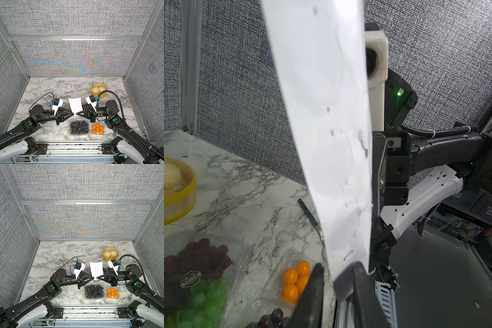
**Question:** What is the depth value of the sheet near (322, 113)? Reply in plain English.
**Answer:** That's 0.054m.

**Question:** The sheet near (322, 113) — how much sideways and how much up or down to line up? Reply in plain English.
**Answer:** Adjust 0.004m to the left and 0.077m up.

